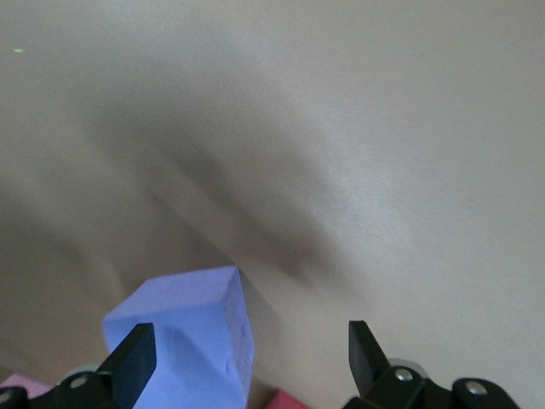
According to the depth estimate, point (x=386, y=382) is 10.1 cm from the camera.
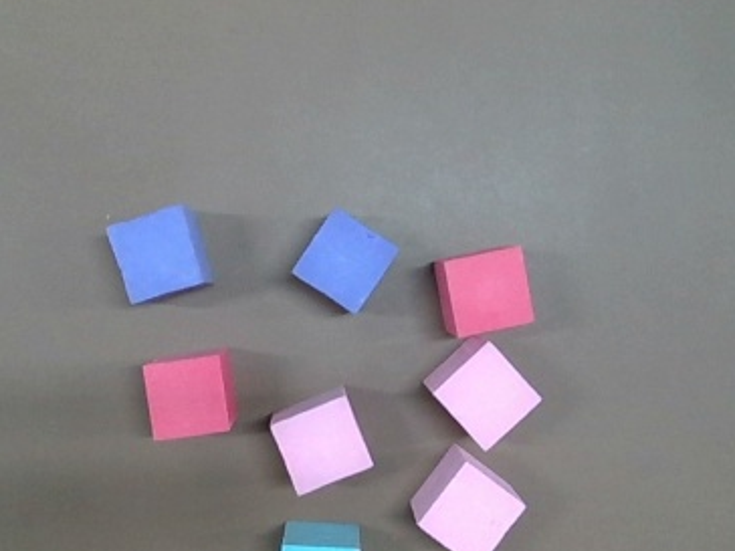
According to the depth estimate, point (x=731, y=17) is 66.0 cm from the camera.
